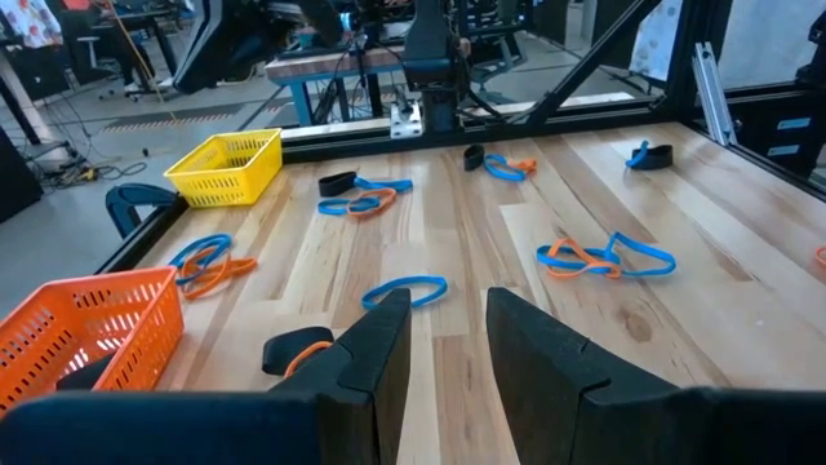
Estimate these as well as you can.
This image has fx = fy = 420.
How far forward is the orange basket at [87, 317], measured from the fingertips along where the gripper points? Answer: 209 millimetres more.
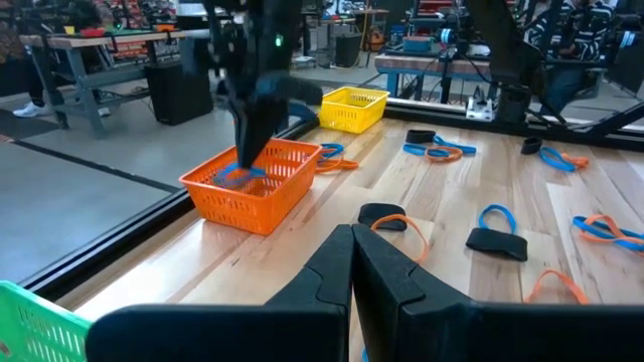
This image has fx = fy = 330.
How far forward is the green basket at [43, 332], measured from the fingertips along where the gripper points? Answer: 67 millimetres more.
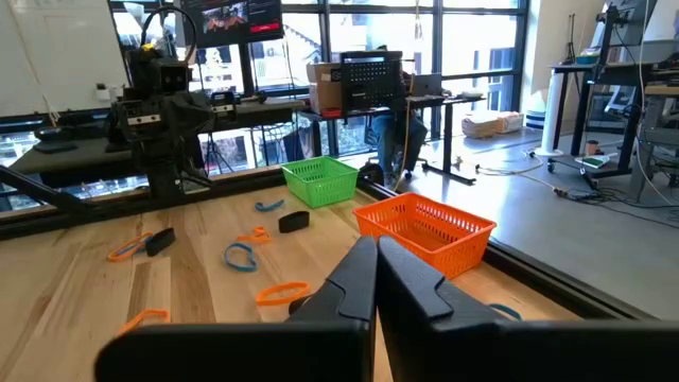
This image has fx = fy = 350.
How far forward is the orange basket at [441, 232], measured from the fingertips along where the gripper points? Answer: 322 millimetres more.
